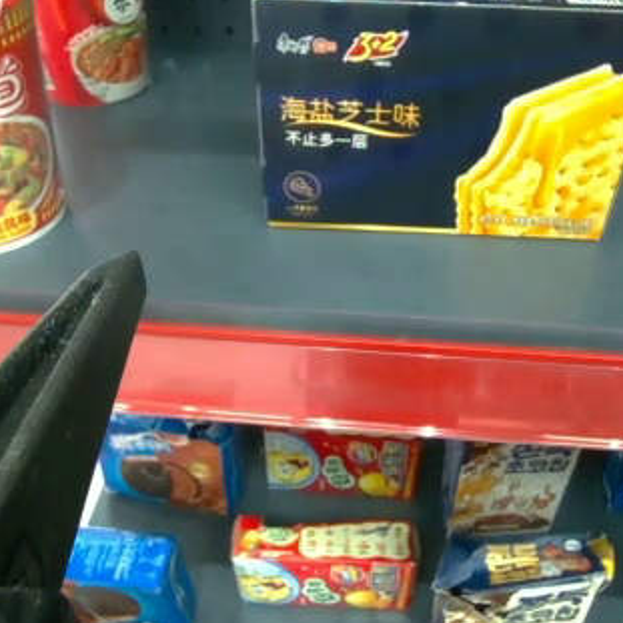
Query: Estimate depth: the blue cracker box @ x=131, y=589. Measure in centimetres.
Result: about 47.2 cm
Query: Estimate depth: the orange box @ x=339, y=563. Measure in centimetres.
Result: about 50.3 cm
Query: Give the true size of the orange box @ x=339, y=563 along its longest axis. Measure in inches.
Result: about 5.6 in
